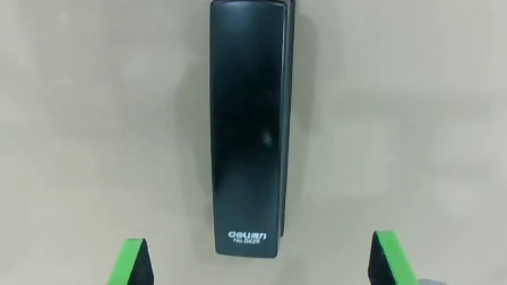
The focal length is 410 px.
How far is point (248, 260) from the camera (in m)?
0.22
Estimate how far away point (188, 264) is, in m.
0.22
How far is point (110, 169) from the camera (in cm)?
21.3
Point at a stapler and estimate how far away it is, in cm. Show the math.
Location: (251, 137)
Opposite edges: (211, 124), (289, 124)
Apparent size = 289 - 211 = 78 px
Actual size ≈ 2.9 cm
Distance from the camera = focal length * actual size / apparent size = 410 * 2.9 / 78 = 15.2 cm
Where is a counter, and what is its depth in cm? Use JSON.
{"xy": [27, 75], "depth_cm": 20.7}
